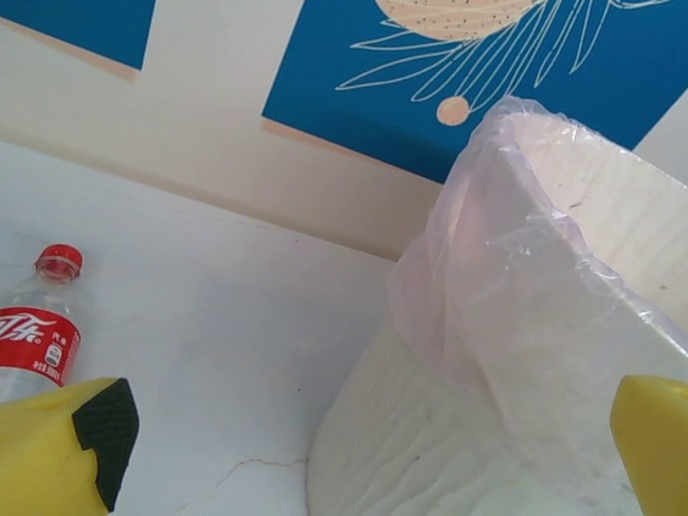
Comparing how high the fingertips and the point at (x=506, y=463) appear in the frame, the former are higher.
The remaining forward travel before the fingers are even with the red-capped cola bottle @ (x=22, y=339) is 0.16 m.
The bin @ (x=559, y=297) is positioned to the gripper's right.
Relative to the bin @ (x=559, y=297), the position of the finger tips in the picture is lower.
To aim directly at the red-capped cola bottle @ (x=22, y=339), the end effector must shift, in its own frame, down.
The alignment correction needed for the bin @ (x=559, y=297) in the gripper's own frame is 0.07 m to the right and 0.03 m down.
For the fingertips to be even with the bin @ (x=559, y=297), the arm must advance 0.07 m.
